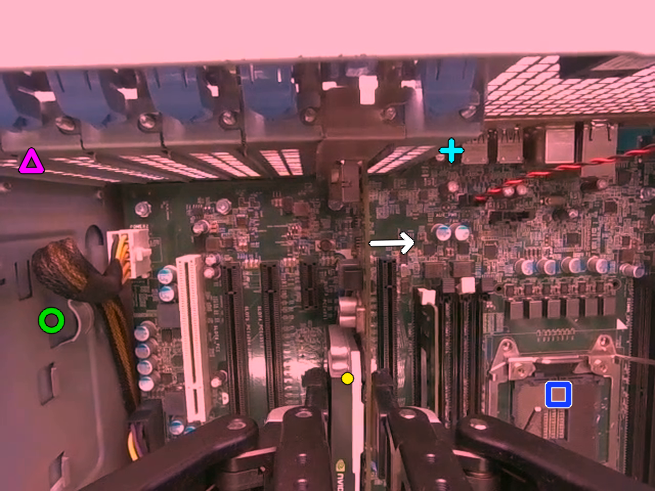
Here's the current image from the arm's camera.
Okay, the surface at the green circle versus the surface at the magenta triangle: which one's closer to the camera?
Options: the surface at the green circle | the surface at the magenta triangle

the surface at the magenta triangle

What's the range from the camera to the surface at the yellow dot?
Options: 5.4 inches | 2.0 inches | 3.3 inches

5.4 inches

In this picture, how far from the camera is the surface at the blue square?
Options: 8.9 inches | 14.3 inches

8.9 inches

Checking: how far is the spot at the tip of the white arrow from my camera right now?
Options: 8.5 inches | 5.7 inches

8.5 inches

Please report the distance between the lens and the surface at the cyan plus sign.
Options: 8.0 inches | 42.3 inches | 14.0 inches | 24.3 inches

8.0 inches

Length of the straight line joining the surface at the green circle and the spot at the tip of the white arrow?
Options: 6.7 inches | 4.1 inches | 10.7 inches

6.7 inches

